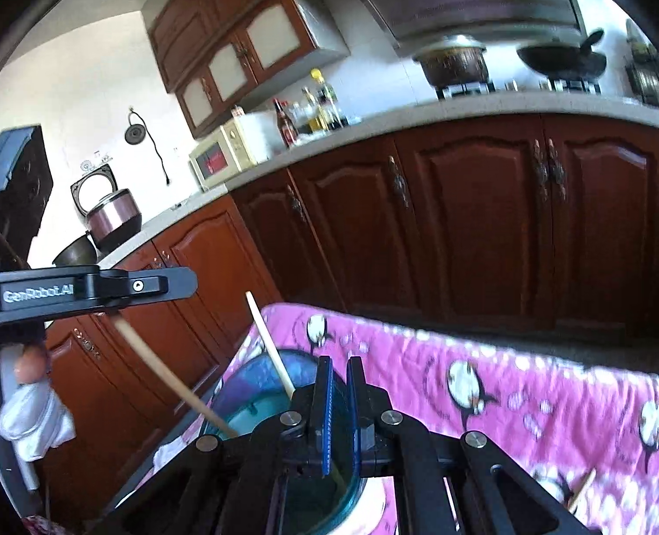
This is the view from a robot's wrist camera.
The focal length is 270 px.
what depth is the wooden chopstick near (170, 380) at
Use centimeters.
14.4 cm, roughly.
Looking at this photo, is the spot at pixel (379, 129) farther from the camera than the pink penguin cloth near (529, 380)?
yes
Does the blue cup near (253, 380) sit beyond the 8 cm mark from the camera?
yes
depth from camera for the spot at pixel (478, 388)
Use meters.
Its depth is about 0.183 m.
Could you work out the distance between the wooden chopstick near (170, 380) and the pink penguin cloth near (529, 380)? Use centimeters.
approx 26.6 cm
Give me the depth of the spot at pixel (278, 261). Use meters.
Looks like 1.243 m.
